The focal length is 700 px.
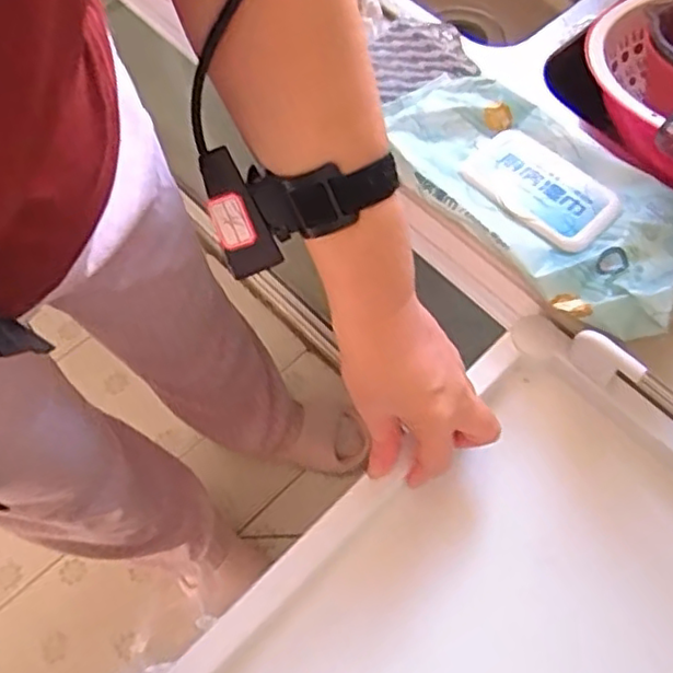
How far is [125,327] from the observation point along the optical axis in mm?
765

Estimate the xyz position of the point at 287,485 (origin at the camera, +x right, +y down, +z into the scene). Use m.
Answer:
(-0.079, 0.256, 1.267)

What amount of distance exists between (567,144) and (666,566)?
1.023ft

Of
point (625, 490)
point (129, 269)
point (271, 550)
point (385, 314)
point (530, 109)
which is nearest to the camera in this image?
point (385, 314)

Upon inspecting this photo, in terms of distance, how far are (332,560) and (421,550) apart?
0.199 feet

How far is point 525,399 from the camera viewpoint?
0.497m

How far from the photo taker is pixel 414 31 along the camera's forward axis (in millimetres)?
597

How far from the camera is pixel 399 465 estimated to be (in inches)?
18.26

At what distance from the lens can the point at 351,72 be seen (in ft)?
1.121

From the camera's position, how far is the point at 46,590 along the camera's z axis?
122.1 cm

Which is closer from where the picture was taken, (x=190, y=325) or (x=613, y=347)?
(x=613, y=347)

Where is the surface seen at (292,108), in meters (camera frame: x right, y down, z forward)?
(-0.021, -0.115, 0.351)

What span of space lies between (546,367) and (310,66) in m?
0.272

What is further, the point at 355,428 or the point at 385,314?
the point at 355,428

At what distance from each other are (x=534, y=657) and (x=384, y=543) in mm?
123

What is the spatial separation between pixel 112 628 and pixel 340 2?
1.103 meters

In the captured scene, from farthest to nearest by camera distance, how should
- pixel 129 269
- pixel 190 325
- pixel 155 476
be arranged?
pixel 155 476, pixel 190 325, pixel 129 269

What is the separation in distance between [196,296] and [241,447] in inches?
15.66

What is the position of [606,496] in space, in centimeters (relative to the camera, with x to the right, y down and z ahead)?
(18.5, 10.9, 46.3)

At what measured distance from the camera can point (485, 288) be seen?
56.0cm

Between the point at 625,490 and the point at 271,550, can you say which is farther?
the point at 271,550

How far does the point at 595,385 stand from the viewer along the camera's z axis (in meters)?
0.475

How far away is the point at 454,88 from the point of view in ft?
1.776
